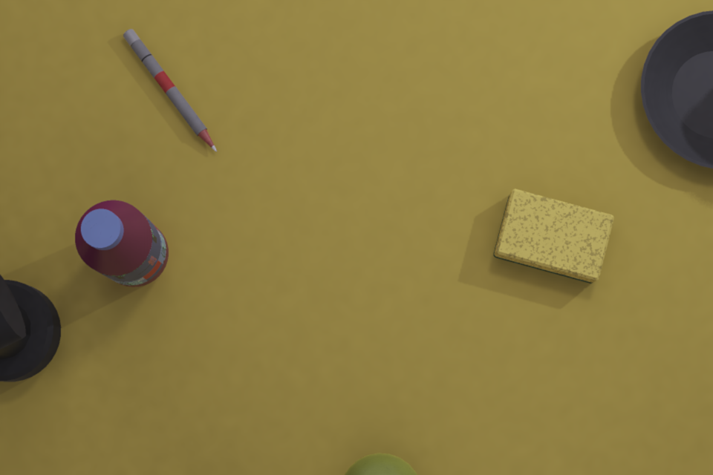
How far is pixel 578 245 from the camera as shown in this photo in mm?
1041

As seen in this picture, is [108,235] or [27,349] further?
[27,349]

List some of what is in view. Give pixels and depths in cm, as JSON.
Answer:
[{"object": "pen", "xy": [168, 87], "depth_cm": 107.8}, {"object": "bottle", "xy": [121, 243], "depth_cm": 94.4}]

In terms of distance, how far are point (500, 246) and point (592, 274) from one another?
0.081 metres

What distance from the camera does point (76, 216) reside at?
107.3 centimetres

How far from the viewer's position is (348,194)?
1.075 m

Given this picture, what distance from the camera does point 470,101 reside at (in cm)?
108.7

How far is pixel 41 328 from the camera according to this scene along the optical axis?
1023mm

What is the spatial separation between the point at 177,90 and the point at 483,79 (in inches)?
10.70

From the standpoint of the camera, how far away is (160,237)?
3.373ft

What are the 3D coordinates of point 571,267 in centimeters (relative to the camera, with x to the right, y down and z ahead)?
(18.3, 2.6, 103.8)

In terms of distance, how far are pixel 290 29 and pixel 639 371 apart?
0.431 metres

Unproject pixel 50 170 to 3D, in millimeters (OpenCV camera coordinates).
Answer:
(-271, -59, 1079)

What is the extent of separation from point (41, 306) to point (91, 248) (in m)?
0.111

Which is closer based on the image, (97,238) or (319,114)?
(97,238)

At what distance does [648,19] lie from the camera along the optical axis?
109.8 cm

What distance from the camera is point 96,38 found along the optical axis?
3.598ft
